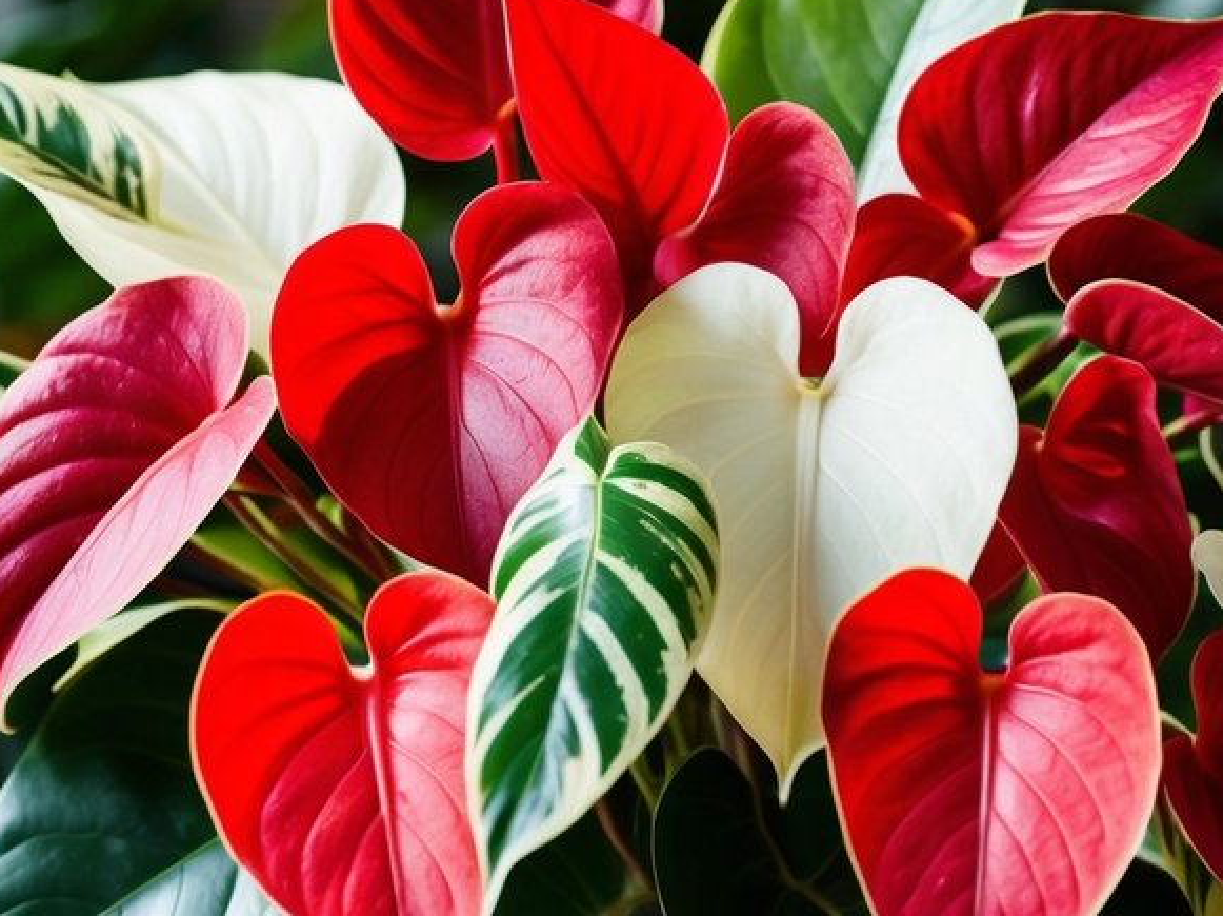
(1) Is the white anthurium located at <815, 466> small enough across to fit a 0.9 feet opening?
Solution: yes
